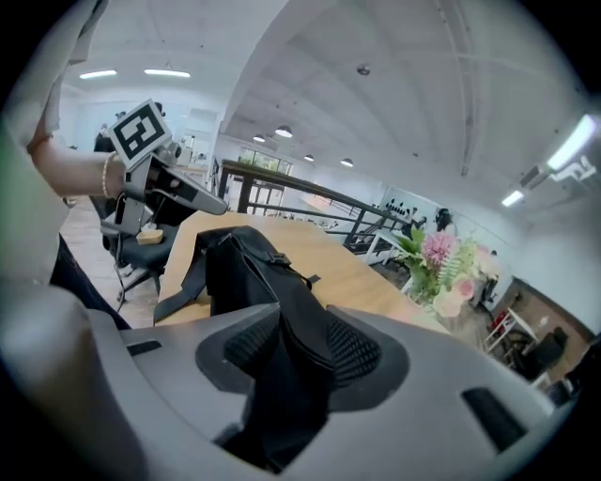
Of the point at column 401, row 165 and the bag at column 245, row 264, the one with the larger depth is the point at column 401, row 165.
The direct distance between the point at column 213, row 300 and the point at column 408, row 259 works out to 37.7 cm.
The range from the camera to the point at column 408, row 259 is 22.3 cm.
